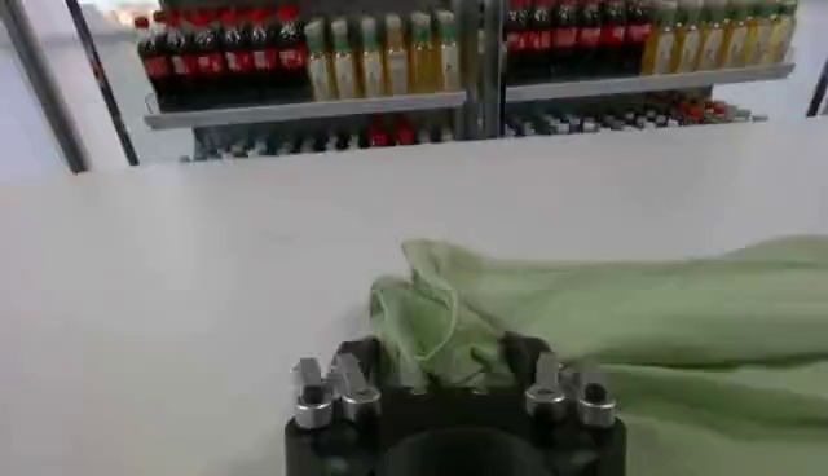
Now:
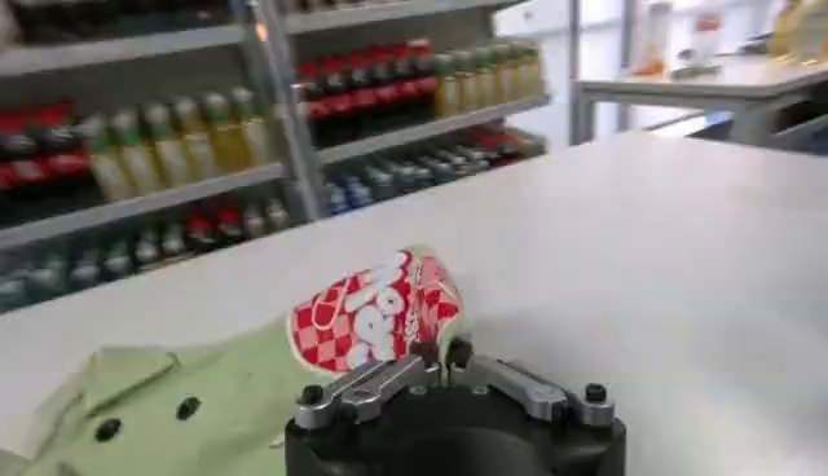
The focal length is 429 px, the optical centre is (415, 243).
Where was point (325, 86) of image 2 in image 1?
[530, 19]
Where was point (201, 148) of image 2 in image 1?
[397, 63]
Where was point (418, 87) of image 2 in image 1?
[627, 34]
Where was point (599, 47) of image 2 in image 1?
out of view
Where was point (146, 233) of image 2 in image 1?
[333, 137]
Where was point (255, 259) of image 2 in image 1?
[469, 156]
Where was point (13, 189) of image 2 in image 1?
[248, 74]
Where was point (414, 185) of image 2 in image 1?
hidden
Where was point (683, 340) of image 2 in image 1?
out of view
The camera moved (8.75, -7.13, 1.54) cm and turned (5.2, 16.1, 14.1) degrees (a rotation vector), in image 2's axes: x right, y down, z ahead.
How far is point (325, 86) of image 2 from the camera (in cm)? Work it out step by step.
Match in image 1: (530, 19)
Lens distortion: small
With the camera's turn undone = (530, 19) rotated by (-5.2, -16.1, -14.1) degrees = (356, 64)
Parallax in x = 356 - 325 = 31 px
Pixels from centre = 356 - 415 = -59 px
Depth = (focal length * move right - pixels from centre * move ahead) / parallax = (429 * 8.75 - (-59) * 1.54) / 31 = (3753.75 - (-90.86)) / 31 = 3844.61 / 31 = 124.0 cm
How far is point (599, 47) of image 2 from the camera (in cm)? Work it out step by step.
Match in image 1: out of view, so can't triangulate
Depth: about 237.6 cm
